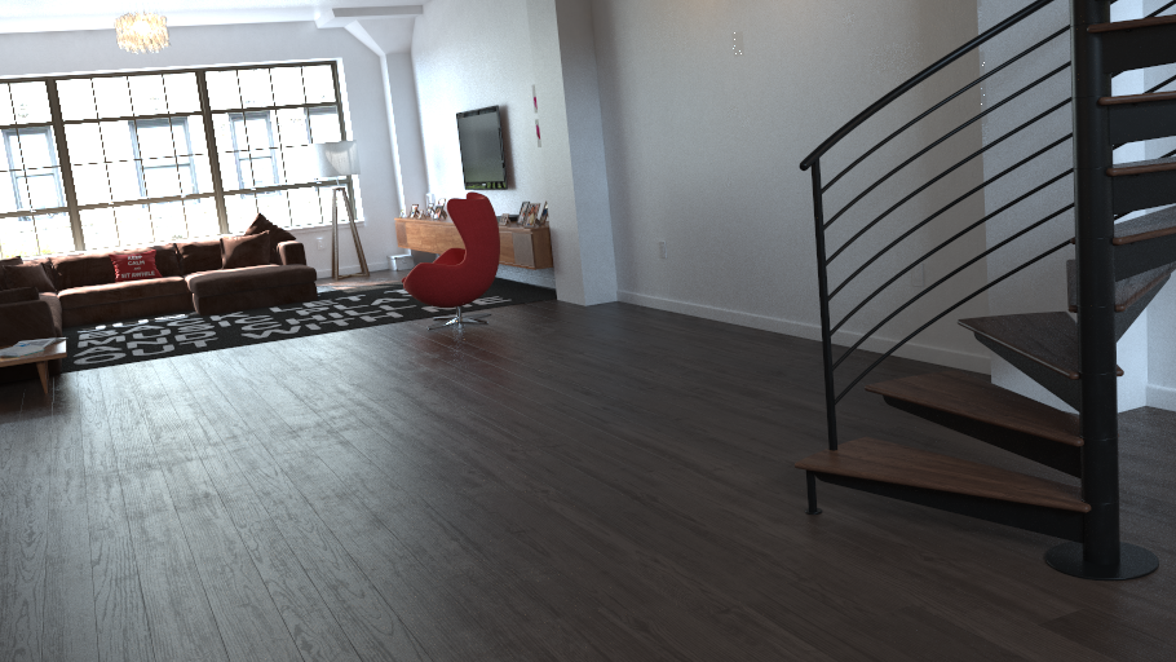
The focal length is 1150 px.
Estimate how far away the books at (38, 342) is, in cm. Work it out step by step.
Edges: (14, 345), (67, 340)
Real size ≈ 37.1 cm
Size in the image = √((67 - 14)² + (345 - 340)²) = 53 px
Distance = focal length · real size / size in the image = 1150 · 37.1 / 53 = 805.0 cm
